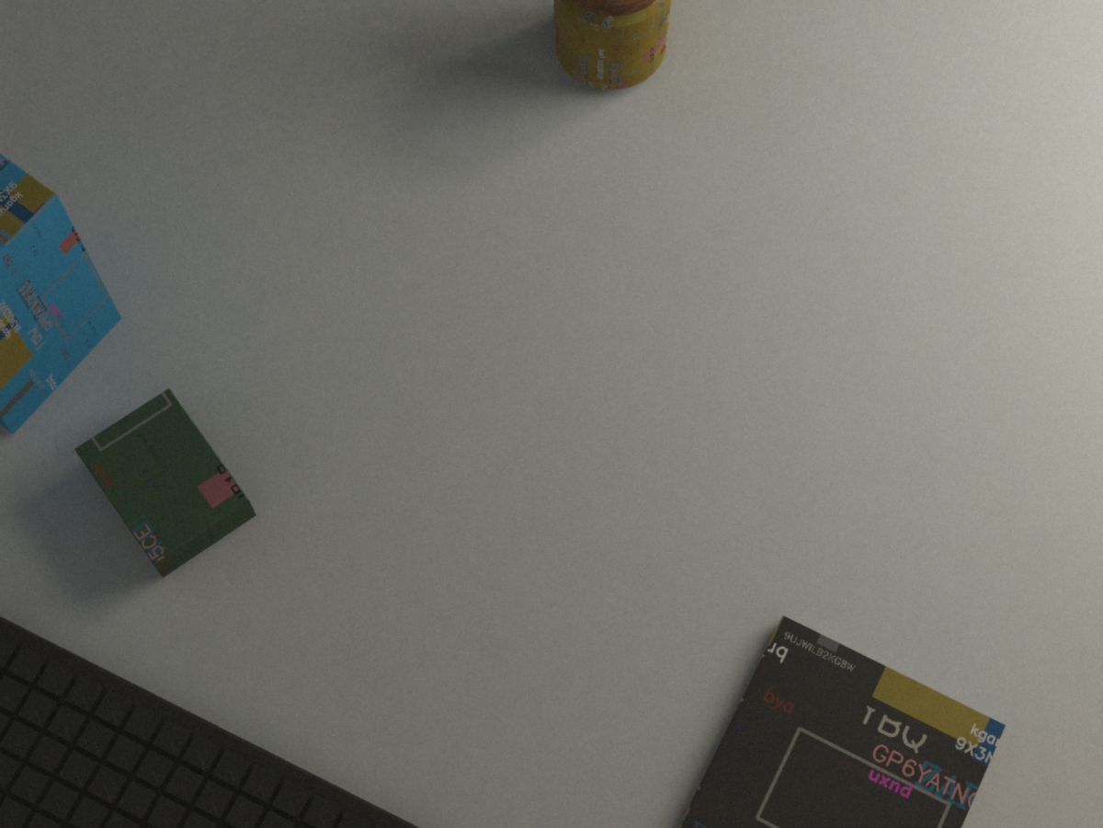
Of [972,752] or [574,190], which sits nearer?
[972,752]

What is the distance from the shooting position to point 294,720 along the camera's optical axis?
1.026 meters

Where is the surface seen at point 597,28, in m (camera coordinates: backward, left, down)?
(-1.112, -0.029, -0.237)

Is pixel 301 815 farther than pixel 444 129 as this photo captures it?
No

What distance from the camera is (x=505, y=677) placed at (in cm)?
103.5

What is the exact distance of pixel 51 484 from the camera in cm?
107.9

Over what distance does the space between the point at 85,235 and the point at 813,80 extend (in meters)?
0.480

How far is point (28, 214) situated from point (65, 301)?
0.298ft

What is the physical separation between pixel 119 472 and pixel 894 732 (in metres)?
0.467

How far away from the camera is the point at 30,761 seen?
1000mm

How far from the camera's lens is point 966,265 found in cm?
113.3

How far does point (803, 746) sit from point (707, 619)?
9.2 cm

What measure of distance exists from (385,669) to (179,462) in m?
0.170

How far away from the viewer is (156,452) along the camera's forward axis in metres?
1.057

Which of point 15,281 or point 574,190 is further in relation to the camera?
point 574,190

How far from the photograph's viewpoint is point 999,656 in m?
1.039

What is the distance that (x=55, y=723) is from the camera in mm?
1008

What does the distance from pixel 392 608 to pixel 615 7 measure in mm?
384

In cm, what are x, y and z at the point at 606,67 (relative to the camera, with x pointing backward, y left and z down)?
(-115.1, -3.5, -22.0)

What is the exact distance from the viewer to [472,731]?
3.357 ft

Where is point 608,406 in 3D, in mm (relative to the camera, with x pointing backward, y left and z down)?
(-1098, -34, -5)
